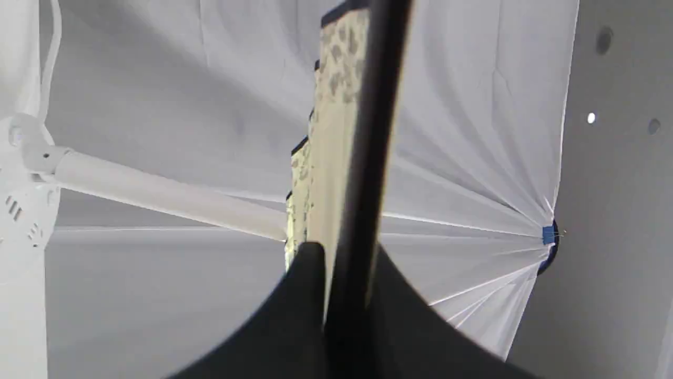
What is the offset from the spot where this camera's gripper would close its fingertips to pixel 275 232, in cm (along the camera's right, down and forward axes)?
(-5.0, 3.2, 29.3)

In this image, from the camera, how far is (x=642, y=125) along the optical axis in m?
2.261

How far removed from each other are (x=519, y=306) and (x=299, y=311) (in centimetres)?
163.0

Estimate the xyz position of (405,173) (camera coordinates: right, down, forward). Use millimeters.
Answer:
(211, 34, 1344)

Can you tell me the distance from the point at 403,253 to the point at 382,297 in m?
1.311

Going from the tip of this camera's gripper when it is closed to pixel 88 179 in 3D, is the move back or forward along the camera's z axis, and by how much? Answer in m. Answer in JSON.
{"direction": "forward", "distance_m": 0.302}

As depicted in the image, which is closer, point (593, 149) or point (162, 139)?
point (162, 139)

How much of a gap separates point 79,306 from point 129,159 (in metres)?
0.406

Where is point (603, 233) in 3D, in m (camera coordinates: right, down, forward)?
(1.401, 0.370, 2.457)

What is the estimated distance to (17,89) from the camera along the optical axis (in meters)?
0.449

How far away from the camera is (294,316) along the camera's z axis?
0.081 metres

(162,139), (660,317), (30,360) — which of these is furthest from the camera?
(660,317)

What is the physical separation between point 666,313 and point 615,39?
1.319 metres

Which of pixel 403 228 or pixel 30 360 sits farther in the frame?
pixel 403 228

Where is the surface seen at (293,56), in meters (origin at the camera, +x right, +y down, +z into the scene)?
(-0.100, -0.282, 1.265)

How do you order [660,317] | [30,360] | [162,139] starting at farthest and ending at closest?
1. [660,317]
2. [162,139]
3. [30,360]

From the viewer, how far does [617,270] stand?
7.936 feet

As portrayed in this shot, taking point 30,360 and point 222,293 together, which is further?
point 222,293

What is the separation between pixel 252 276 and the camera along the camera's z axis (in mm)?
1320

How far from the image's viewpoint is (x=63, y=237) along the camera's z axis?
119.4 centimetres

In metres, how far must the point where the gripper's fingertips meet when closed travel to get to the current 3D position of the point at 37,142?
0.404

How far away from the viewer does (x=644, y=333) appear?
233.6cm

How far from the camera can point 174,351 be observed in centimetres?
131.8

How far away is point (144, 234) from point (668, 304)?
2.316m

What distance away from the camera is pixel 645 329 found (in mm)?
2323

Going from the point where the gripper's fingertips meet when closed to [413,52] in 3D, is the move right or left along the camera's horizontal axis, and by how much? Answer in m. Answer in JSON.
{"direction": "right", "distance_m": 0.224}

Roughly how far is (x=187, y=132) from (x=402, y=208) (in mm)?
625
